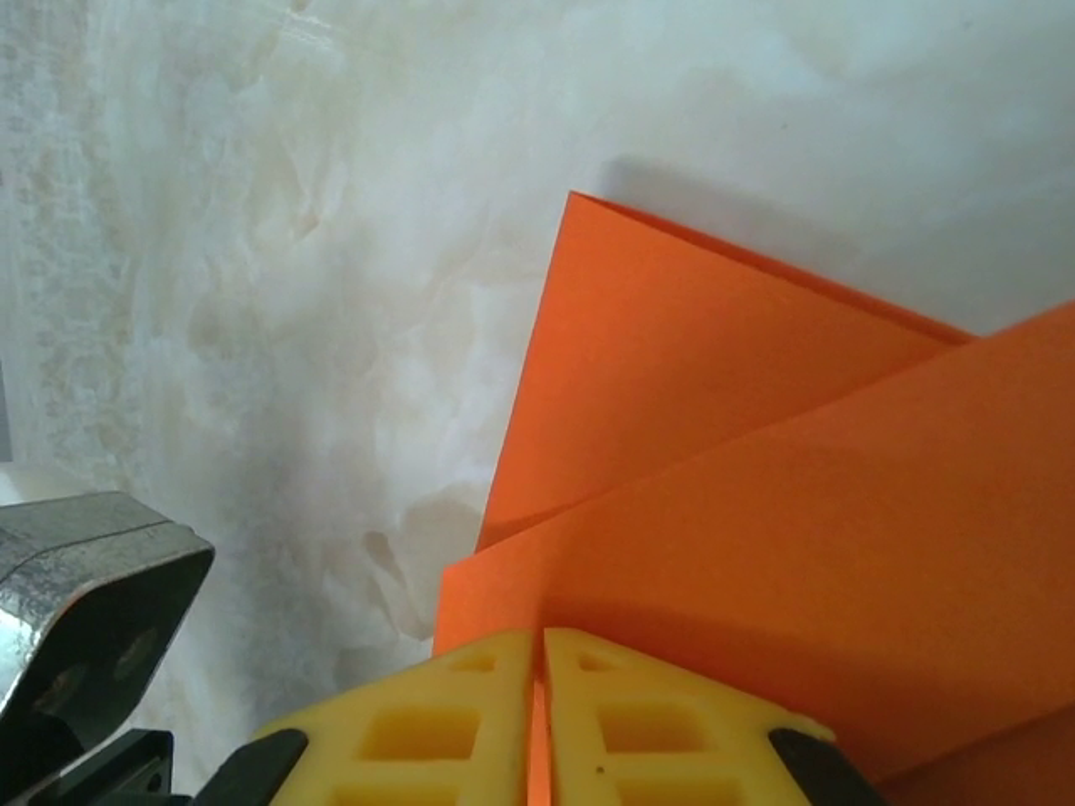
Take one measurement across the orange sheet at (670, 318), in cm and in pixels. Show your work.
Physical size ≈ 3.1 cm
Edge pixels: (624, 209), (722, 439)
Apparent size = √((722 − 624)² + (439 − 209)²) = 250 px
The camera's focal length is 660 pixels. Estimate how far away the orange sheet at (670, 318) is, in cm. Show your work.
Distance from the camera = focal length × physical size / apparent size = 660 × 3.1 / 250 = 8.2 cm
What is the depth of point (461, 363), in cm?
10.8
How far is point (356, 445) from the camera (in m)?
0.13
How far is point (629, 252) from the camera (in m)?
0.08
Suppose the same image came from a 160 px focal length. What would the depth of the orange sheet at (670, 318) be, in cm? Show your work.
Distance from the camera = focal length × physical size / apparent size = 160 × 3.1 / 250 = 2.0 cm
